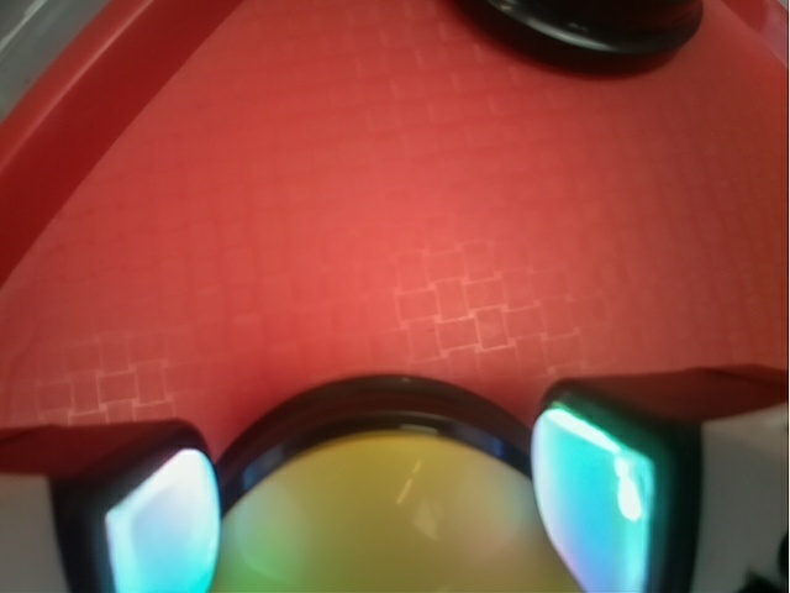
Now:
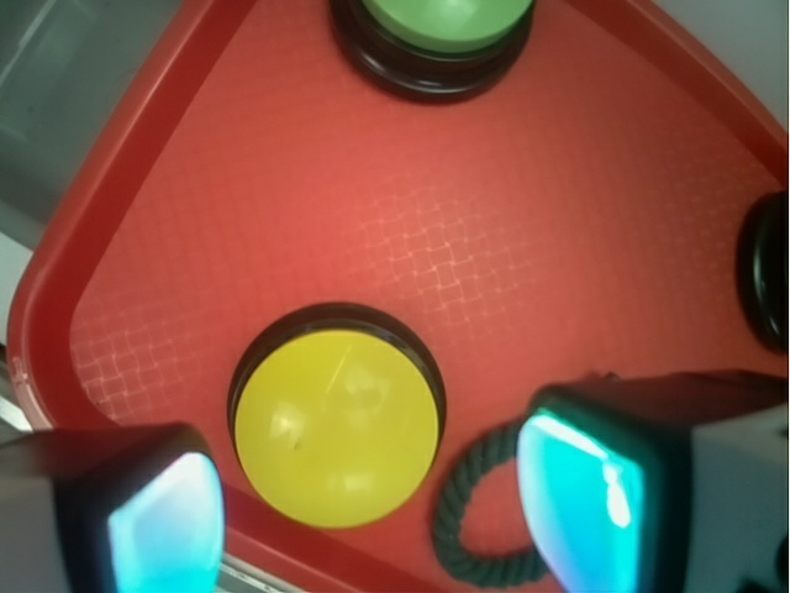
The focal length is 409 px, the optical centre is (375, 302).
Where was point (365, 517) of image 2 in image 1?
out of view
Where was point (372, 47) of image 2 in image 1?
out of view
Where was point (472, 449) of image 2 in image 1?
out of view
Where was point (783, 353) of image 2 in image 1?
out of view
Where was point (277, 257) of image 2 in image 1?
[307, 285]
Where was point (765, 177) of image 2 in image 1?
out of view
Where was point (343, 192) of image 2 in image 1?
[429, 188]
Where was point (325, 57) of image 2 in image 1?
out of view
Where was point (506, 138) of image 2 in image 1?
[684, 137]
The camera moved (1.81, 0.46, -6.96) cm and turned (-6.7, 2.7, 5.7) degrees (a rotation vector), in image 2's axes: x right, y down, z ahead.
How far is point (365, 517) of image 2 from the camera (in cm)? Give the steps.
Match in image 1: out of view, so can't triangulate
Depth by eye ~ 13.6 cm
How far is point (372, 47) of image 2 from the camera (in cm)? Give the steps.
Match in image 1: out of view, so can't triangulate
Depth by eye ~ 15.2 cm
